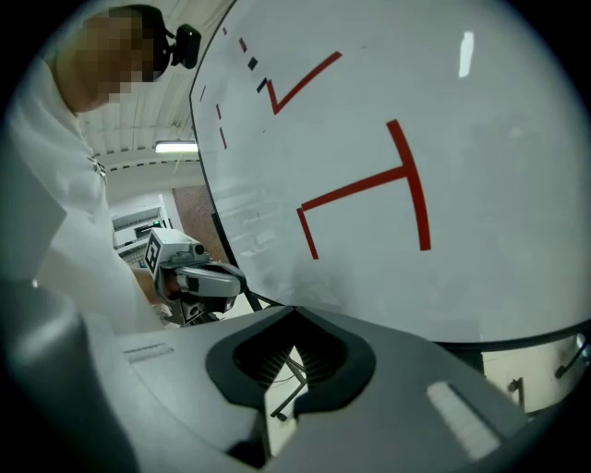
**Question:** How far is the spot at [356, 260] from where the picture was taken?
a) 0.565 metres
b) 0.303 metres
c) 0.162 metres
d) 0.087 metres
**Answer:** c

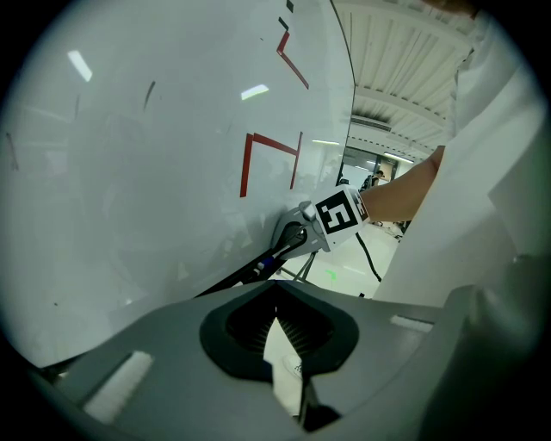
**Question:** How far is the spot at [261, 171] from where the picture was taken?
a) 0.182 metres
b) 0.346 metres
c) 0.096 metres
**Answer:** a

